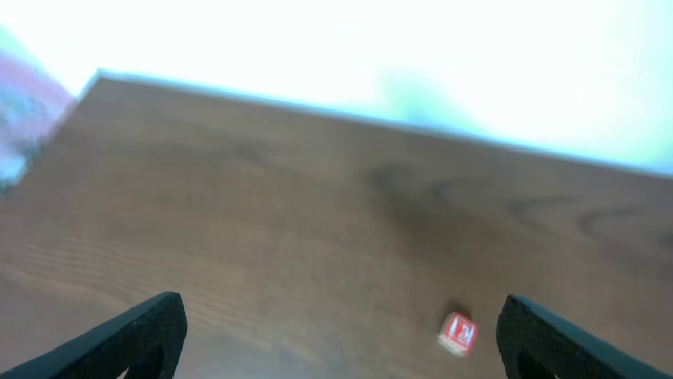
Prompt: fingers to the red-faced cube at (x=459, y=332) how far
Response: 0.334 metres

